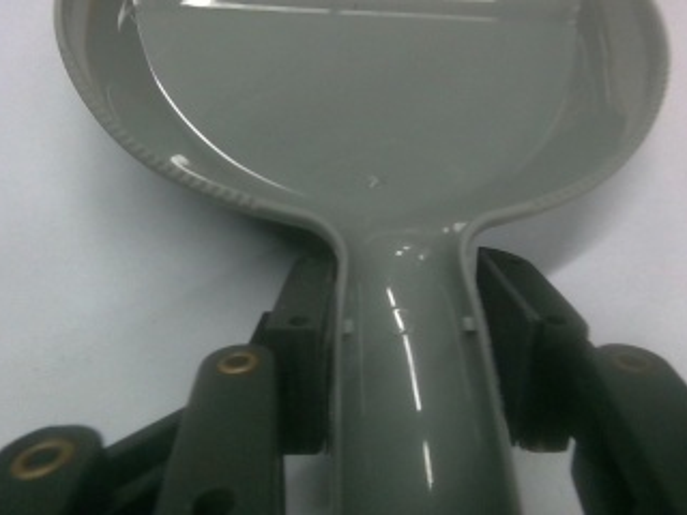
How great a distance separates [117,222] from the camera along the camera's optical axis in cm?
14.3

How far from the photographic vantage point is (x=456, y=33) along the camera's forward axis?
0.170 metres

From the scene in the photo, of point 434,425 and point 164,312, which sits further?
point 164,312

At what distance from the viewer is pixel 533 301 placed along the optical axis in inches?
3.01

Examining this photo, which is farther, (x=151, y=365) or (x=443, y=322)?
(x=151, y=365)

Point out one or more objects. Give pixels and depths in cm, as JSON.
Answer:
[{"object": "dustpan handle", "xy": [402, 428], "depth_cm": 7.5}, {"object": "pan", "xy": [370, 106], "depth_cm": 15.0}]

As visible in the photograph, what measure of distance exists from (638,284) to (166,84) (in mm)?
155

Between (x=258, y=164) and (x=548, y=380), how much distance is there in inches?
3.72

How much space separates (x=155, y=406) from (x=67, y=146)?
9.1 cm

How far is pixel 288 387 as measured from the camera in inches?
2.85

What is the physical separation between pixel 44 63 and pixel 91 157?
45 mm

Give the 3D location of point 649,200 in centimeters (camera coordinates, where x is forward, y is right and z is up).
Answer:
(14.3, 9.7, 1.8)

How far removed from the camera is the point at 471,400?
76 mm

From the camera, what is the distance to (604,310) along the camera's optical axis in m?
0.127

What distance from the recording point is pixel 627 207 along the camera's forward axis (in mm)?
142

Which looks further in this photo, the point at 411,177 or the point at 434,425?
the point at 411,177

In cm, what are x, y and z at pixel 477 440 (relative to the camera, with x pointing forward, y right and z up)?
(7.2, 2.1, -2.9)

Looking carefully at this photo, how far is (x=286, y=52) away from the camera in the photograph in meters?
0.160
